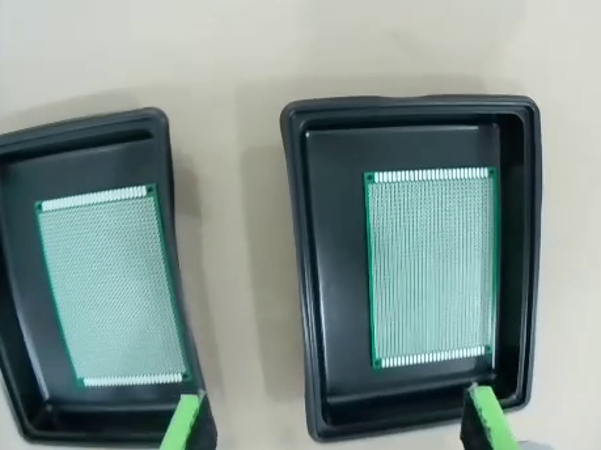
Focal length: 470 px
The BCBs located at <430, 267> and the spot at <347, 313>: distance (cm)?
Roughly 5.6 centimeters
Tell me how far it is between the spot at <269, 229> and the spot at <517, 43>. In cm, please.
Roughly 18.6 centimeters
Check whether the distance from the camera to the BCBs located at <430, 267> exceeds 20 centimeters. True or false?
True
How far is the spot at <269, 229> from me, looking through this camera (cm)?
Roughly 26.3 centimeters
